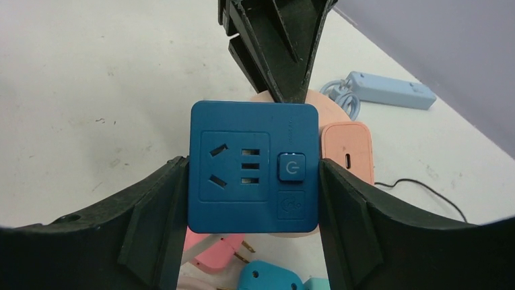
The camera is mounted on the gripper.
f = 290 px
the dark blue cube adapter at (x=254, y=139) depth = 12.9 cm
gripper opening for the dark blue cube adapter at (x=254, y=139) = 5.6 cm
